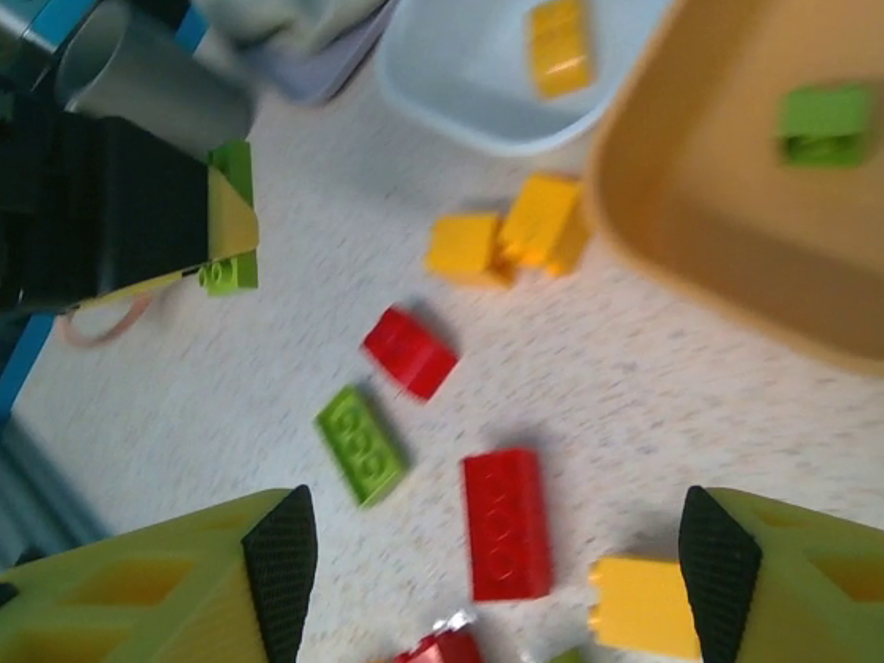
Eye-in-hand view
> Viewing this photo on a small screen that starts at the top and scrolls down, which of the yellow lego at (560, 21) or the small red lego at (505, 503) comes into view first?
The yellow lego
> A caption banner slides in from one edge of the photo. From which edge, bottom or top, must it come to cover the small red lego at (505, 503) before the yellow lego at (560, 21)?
Bottom
